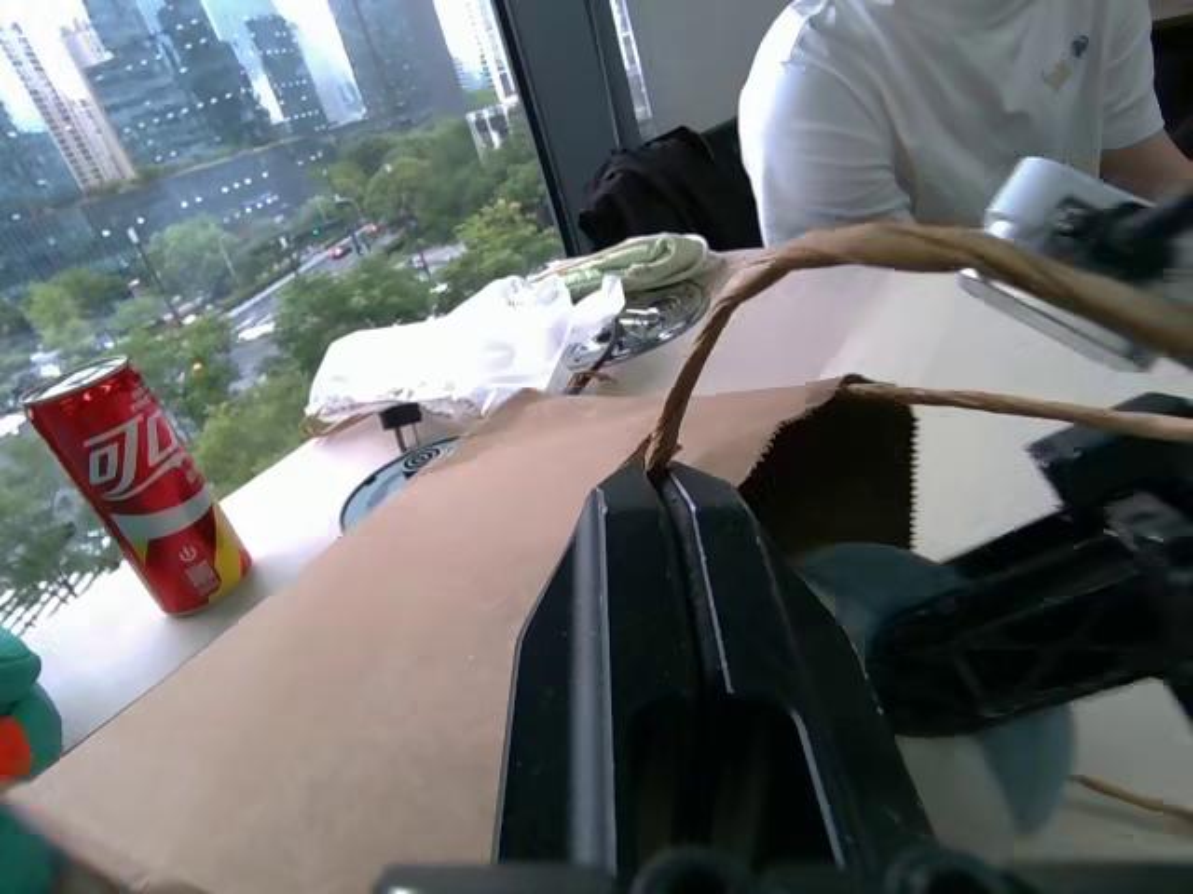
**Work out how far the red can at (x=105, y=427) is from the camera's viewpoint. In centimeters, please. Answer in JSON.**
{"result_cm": 39.6}

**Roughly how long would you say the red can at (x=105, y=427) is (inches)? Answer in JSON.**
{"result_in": 6.1}

